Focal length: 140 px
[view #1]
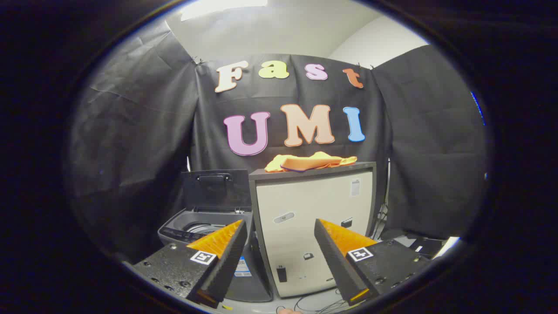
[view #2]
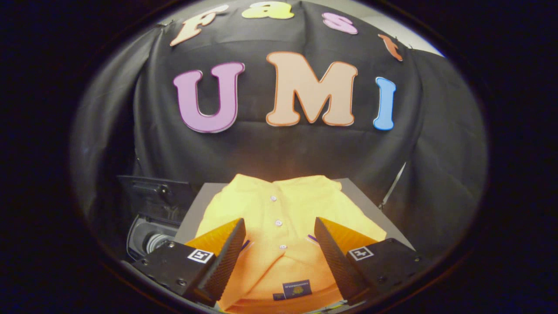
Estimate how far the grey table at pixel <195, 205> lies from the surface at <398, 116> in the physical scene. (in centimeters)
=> around 85.3 cm
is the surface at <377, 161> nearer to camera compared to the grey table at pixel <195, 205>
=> no
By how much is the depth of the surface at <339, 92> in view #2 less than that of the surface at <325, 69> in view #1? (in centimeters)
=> 46.6 cm
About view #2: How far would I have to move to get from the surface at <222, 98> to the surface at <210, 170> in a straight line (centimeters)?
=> around 33.8 cm
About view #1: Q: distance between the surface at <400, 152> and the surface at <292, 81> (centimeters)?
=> around 107.5 cm
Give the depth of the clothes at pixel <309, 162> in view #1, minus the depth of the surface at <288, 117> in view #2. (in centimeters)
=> -11.3 cm
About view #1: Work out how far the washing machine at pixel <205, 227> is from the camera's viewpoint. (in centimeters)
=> around 53.7 cm
